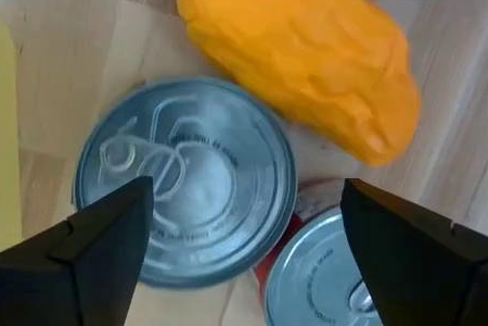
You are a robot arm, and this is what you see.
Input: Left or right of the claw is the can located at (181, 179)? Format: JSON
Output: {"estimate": "left"}
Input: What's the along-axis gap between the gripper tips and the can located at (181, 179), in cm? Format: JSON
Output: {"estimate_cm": 3}
